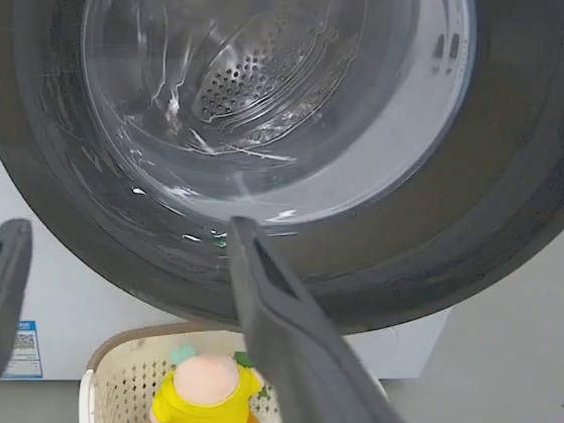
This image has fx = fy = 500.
[request] Depth to point column 80, row 69, please. Report lengths in meters.
[reply] 0.440 metres
[request] Point column 472, row 380 — depth in meters?
[reply] 0.839 metres
[request] Point to the door, then give the depth in meters. Not visible? Then just say "skip".
[reply] column 557, row 156, 0.409 metres
